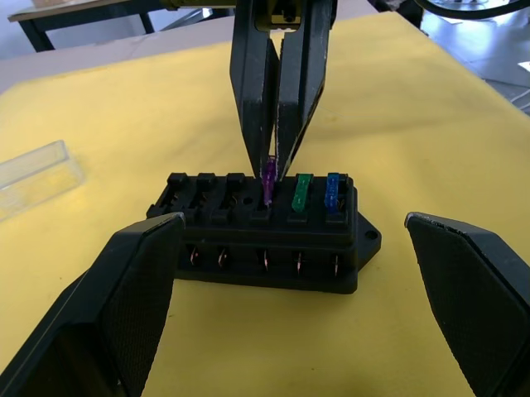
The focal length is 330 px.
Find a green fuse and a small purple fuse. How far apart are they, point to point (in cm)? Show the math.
Green fuse: at (304, 178), depth ≈ 13.5 cm
Small purple fuse: at (269, 173), depth ≈ 13.8 cm
Difference in the image plane ≈ 1.5 cm
Depth difference = 13.8 - 13.5 = 0.3 cm
Distance = sqrt(difference in the image plane^2 + depth difference^2) = sqrt(1.5^2 + 0.3^2) = 1.5 cm
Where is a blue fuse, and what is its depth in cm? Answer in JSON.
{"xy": [332, 184], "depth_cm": 13.0}
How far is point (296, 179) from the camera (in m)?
0.140
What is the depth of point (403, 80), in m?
0.264
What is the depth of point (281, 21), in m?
0.125
